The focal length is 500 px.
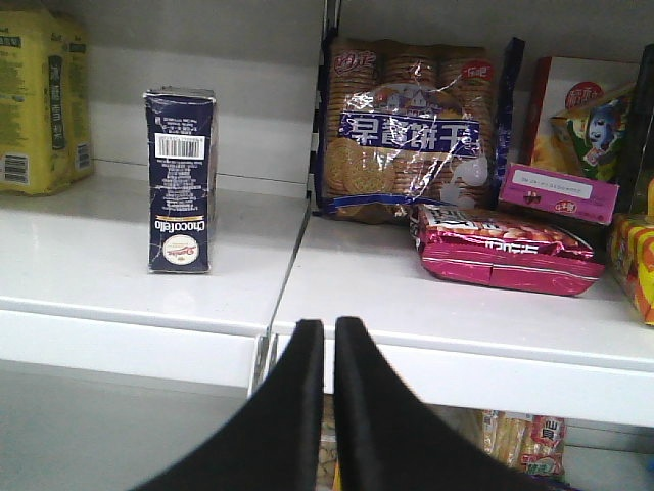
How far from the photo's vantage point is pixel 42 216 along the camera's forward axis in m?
0.453

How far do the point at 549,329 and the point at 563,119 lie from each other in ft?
0.886

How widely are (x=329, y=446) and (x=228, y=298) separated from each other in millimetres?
289

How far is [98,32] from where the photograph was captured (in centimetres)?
57.7

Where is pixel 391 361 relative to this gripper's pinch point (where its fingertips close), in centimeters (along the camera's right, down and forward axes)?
(3.6, 4.4, 16.0)

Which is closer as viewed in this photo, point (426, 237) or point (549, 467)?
point (426, 237)

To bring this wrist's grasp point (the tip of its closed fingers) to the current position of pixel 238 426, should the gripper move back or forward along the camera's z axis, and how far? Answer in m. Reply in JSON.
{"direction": "back", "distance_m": 0.047}

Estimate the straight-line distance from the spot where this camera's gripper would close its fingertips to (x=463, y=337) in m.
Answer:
0.192

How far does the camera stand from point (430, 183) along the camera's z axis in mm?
507

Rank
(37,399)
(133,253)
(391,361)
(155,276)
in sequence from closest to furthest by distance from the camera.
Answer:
(391,361) < (155,276) < (133,253) < (37,399)

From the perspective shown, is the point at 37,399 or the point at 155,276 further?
the point at 37,399

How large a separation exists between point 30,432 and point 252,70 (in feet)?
1.678

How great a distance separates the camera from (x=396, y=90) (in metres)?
0.504

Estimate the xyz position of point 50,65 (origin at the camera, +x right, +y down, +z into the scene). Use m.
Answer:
(-0.267, -0.158, 0.493)

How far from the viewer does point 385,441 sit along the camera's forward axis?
6.9 centimetres

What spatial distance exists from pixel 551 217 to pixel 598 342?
14.6 cm

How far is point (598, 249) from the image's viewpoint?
0.429 meters

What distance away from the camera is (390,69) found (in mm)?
508

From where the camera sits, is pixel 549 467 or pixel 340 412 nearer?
pixel 340 412

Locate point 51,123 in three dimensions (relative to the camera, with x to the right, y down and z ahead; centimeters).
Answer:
(-27.3, -10.4, 50.5)

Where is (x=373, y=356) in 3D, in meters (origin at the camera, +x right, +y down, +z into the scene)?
(0.009, 0.024, 0.096)

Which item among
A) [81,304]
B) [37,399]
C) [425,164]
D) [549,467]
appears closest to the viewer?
[81,304]

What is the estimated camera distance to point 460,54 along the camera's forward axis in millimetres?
505

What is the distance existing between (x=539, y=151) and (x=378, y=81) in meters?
0.186

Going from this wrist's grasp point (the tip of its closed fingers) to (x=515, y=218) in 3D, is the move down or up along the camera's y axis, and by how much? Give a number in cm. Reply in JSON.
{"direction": "up", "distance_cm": 3.8}

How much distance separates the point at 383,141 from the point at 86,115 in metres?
0.348

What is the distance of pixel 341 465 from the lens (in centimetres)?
9.5
